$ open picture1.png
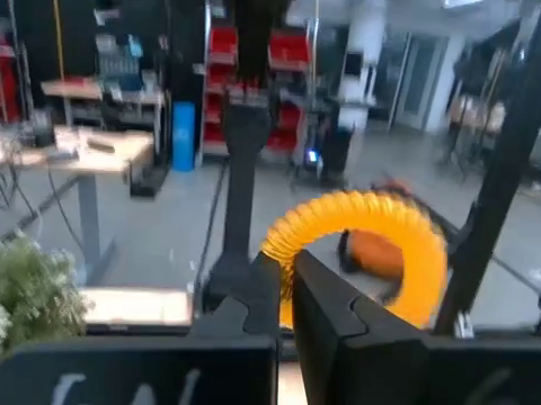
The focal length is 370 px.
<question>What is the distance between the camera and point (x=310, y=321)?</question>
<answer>0.08 m</answer>
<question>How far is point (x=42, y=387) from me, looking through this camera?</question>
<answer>0.03 m</answer>
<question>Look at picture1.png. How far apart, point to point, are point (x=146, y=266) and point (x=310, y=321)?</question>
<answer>2.39 m</answer>
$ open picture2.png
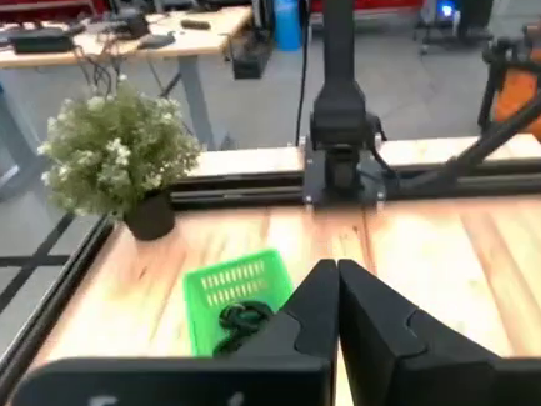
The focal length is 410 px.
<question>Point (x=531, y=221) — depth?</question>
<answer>0.54 m</answer>
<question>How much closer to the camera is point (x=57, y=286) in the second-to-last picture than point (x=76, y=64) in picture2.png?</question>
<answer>1.37 m</answer>
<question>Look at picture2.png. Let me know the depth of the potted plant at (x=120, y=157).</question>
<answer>0.49 m</answer>
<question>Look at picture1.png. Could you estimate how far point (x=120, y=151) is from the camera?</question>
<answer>1.91 m</answer>
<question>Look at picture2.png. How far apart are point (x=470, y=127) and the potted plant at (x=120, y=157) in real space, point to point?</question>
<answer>2.43 m</answer>
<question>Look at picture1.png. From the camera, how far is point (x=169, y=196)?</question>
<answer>3.42 m</answer>
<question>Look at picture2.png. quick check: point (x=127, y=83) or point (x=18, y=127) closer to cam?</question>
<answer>point (x=127, y=83)</answer>
